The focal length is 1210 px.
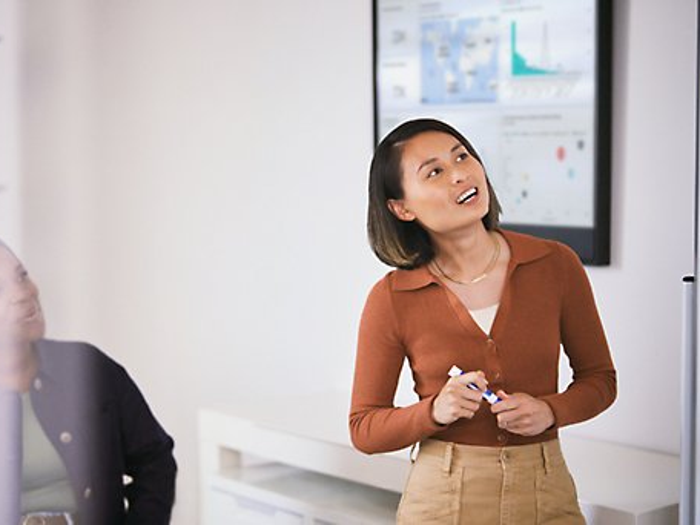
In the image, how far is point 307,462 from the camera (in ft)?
7.12

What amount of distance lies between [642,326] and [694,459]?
478 mm

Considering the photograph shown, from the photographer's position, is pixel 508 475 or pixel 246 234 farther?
pixel 246 234

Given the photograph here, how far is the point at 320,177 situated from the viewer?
97.6 inches

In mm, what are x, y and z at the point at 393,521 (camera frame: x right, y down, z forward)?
(71, 420, 1972)

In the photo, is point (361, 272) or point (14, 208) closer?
point (14, 208)

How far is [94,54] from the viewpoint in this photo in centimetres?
198

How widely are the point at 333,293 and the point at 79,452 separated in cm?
85

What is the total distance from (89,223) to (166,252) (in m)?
0.34

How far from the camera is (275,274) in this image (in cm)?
256

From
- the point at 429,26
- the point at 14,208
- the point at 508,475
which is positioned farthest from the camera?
the point at 429,26

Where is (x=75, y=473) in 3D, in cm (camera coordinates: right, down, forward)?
(-40, 31, 177)

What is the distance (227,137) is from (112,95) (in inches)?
18.9

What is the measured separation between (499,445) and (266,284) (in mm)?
1116

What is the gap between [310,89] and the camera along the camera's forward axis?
2.48 m

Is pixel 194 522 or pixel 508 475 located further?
pixel 194 522

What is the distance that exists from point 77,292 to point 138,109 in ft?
1.24

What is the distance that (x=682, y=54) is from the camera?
190 centimetres

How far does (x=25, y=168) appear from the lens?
1883 millimetres

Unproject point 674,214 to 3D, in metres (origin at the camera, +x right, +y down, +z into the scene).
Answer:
(0.52, -0.08, 1.94)

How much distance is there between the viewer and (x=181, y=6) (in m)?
2.35

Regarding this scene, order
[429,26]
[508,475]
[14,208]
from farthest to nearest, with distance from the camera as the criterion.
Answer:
[429,26] > [14,208] > [508,475]

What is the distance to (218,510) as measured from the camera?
2338mm
